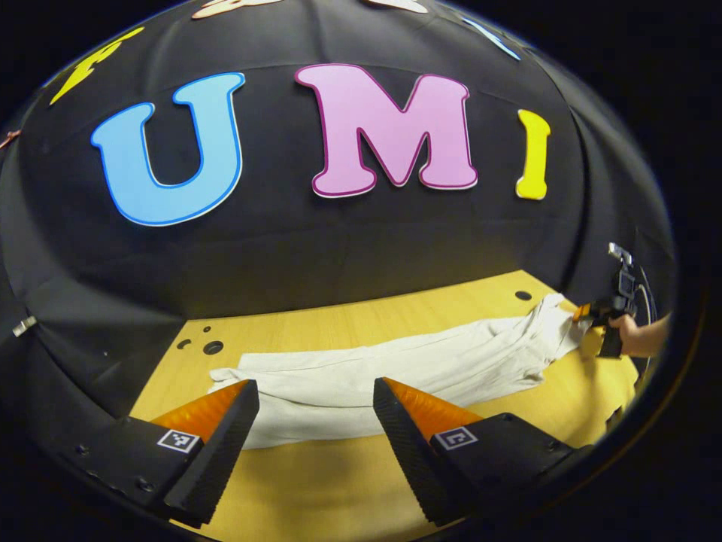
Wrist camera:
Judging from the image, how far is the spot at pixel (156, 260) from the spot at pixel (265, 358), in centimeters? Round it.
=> It's about 35 cm.
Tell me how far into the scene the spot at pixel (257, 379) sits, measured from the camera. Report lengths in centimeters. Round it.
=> About 37 cm.
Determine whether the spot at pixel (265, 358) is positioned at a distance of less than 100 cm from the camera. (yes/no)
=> yes
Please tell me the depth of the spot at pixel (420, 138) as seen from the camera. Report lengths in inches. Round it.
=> I'd say 15 in.
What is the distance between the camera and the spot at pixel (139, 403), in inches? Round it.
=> Maybe 11 in.
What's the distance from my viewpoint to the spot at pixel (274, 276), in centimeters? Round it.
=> The spot at pixel (274, 276) sits about 50 cm away.
